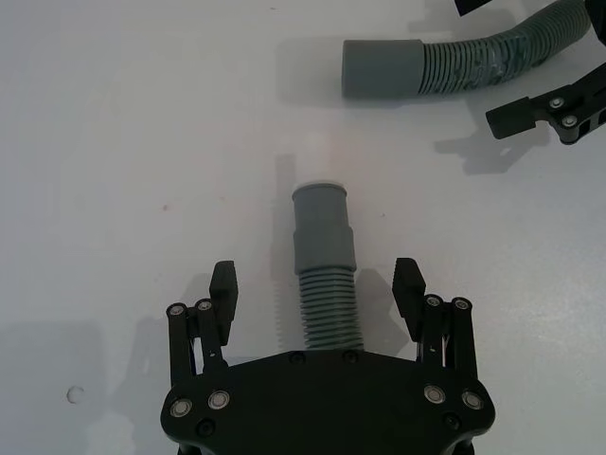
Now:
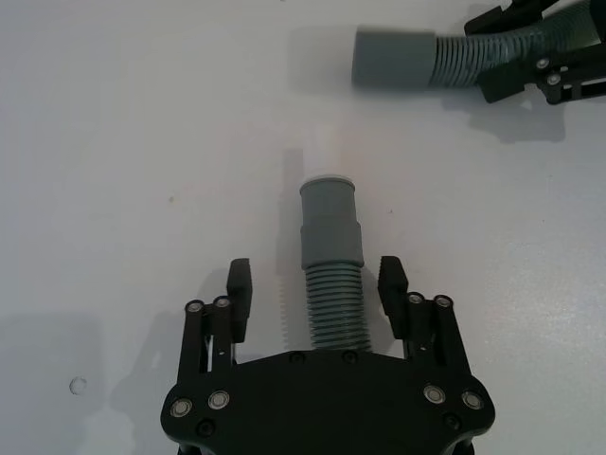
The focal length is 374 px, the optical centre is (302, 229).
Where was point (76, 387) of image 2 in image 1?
[73, 396]
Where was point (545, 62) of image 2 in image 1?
moved
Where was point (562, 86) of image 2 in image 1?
moved
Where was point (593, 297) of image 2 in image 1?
[585, 296]
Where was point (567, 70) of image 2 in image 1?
moved
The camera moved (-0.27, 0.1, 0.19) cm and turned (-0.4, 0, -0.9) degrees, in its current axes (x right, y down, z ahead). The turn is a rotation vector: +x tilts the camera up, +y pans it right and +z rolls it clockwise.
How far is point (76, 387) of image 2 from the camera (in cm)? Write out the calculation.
Same point in image 1: (73, 396)
Lens distortion: small
Corrected for the turn = (73, 396) rotated by (0.4, 0, 0.9) degrees = (71, 389)
Parallax in x = 71 - 76 = -5 px, too small to triangulate
Estimated depth ~ 15.9 cm
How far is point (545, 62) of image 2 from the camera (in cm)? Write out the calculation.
Same point in image 1: it moved, so can't triangulate
Estimated depth ~ 15.6 cm
